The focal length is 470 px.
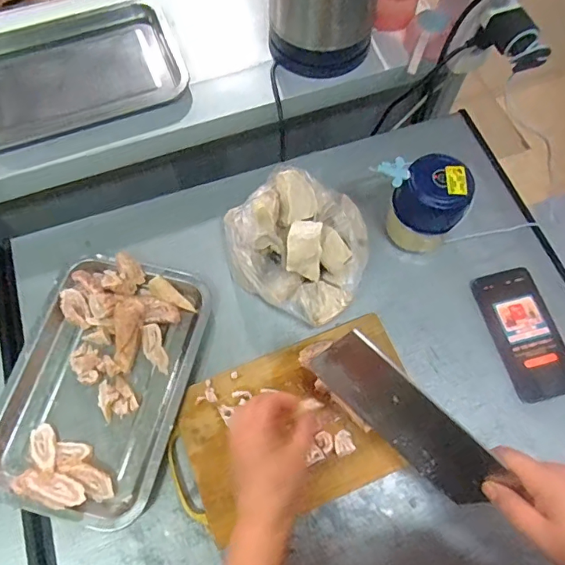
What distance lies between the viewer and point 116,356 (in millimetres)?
581

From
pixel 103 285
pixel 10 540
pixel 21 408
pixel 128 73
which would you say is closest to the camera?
pixel 10 540

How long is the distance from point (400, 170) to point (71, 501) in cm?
53.0

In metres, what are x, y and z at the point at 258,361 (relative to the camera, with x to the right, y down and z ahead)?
(-0.029, 0.098, 0.579)

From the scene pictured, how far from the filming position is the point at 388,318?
610mm

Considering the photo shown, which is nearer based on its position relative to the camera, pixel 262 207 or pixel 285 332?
pixel 262 207

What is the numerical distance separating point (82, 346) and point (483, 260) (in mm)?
542

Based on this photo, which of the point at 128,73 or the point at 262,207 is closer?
the point at 262,207

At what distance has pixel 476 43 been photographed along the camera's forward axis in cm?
65.8

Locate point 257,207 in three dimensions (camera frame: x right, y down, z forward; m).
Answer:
(-0.029, -0.088, 0.548)

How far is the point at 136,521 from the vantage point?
52.0 cm

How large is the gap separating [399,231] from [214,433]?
36.4 centimetres

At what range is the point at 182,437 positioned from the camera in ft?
1.79

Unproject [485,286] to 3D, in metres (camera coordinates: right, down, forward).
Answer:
(0.272, 0.005, 0.626)

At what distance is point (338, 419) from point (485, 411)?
18.1 centimetres

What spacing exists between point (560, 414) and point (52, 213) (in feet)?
2.60

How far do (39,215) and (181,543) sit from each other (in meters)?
0.55

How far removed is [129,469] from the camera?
53.9 centimetres

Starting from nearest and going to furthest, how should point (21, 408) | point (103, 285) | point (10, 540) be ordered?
point (10, 540) → point (21, 408) → point (103, 285)

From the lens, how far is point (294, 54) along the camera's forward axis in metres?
0.67

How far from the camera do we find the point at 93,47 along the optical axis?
71.7 cm

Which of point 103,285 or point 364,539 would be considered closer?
point 364,539

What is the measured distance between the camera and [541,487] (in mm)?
372
